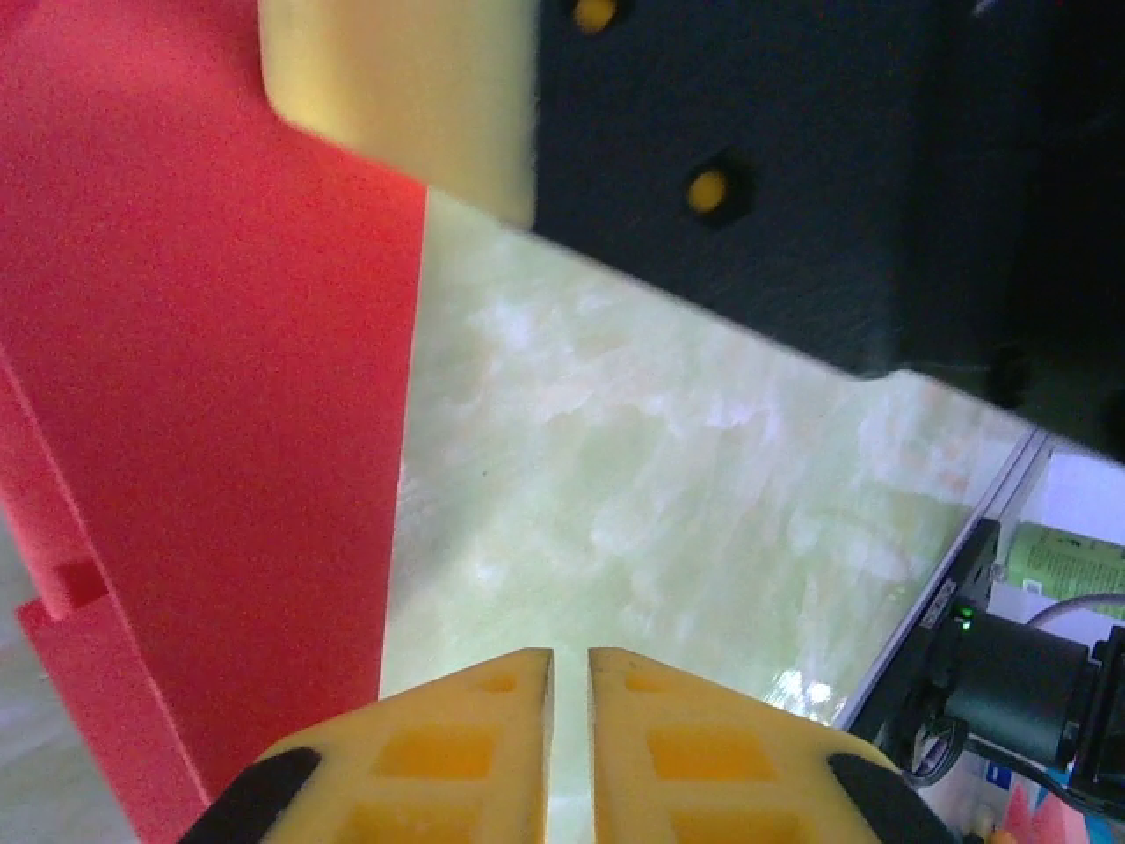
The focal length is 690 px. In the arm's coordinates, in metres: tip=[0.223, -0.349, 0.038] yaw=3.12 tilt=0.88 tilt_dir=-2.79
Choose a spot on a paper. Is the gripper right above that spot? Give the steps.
Paper: pixel (211, 438)
Going straight down, the gripper lands at: (455, 581)
Offset right in the image ≈ -0.036 m
Offset up in the image ≈ 0.031 m
Image right, in the arm's axes = (cos(yaw), sin(yaw)) = (cos(3.12), sin(3.12)) = (-1.000, 0.022)
Image up, in the arm's axes = (-sin(yaw), cos(yaw)) = (-0.022, -1.000)
Move = offset right * image right + offset up * image up = -0.036 * (-1.000, 0.022) + 0.031 * (-0.022, -1.000) = (0.035, -0.032) m
New position = tip + move = (0.223, -0.349) + (0.035, -0.032) = (0.258, -0.381) m
Distance to move = sqrt(0.035^2 + (-0.032)^2) = 0.047 m
Lined up (within 0.02 m)? 0.047 >= 0.02, so no
